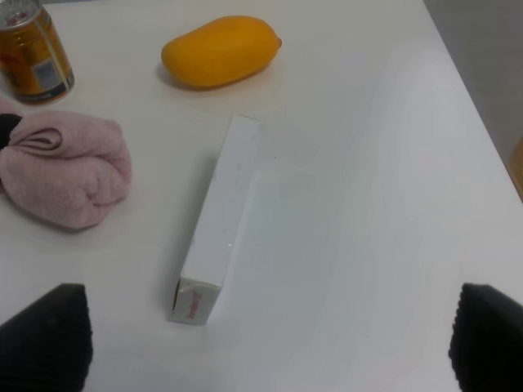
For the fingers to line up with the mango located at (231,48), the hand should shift 0.02 m to the left.
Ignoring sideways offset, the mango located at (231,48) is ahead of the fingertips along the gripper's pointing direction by 0.43 m.
